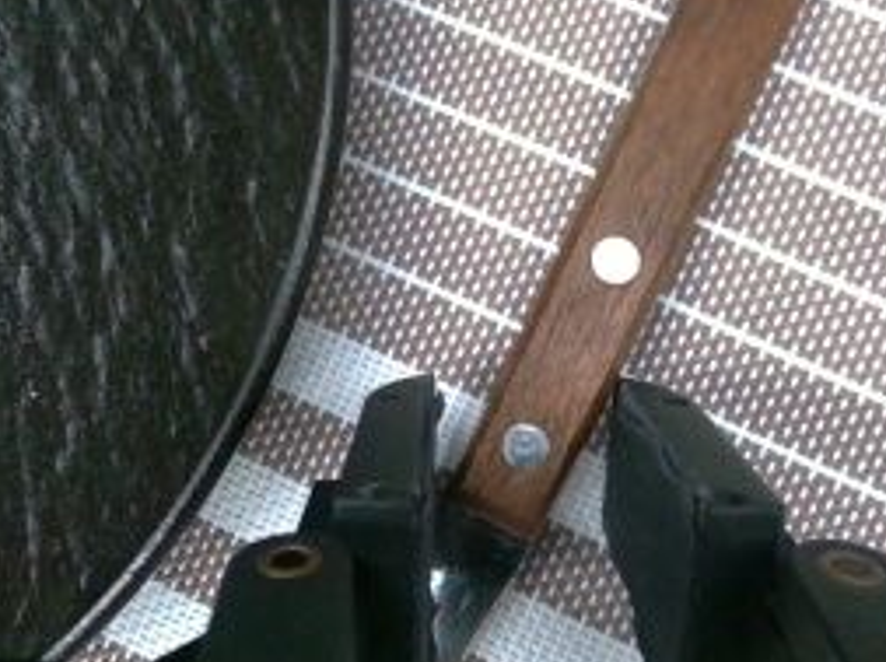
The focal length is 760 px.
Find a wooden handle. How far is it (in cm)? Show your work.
Location: (646, 197)
Endpoints: (579, 207), (680, 256)
Apparent span = √((680 − 579)² + (256 − 207)²) = 112 px
True span ≈ 1.6 cm
Distance from the camera = focal length × true span / apparent span = 760 × 1.6 / 112 = 10.9 cm
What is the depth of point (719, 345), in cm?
11.4
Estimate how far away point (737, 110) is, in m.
0.10
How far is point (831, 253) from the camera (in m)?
0.11
